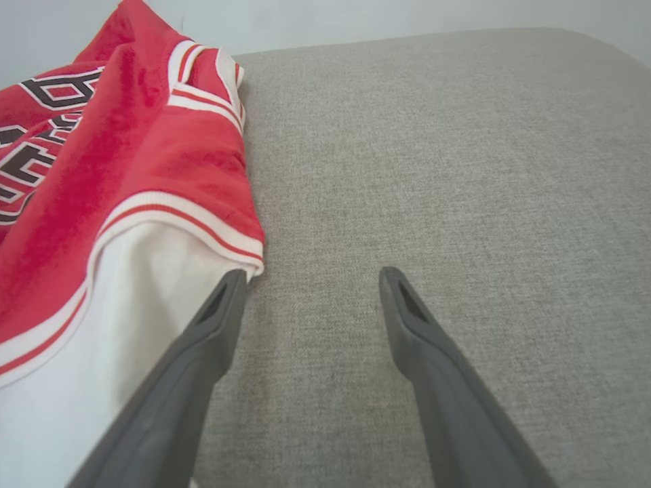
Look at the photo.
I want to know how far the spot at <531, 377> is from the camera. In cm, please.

I'd say 10.9 cm.

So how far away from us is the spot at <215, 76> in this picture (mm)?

The spot at <215, 76> sits about 213 mm away.

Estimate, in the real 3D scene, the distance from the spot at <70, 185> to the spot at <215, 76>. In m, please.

Just about 0.108 m.

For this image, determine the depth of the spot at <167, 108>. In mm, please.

Estimated at 186 mm.

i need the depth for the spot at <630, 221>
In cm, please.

Its depth is about 14.8 cm.

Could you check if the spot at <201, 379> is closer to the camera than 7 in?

Yes

